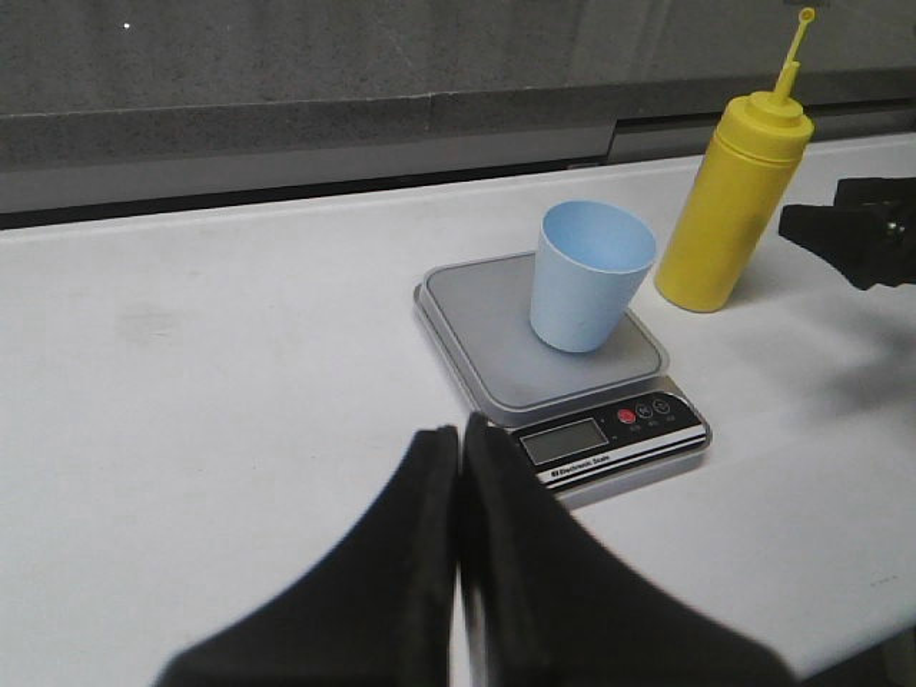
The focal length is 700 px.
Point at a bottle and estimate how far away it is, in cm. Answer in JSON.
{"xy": [754, 150], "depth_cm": 48.5}
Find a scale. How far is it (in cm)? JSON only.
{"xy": [603, 422], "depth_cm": 45.8}
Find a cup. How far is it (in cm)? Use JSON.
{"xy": [596, 249], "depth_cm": 47.8}
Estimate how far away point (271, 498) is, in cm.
41.0
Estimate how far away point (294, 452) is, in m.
0.43
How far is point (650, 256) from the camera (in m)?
0.43
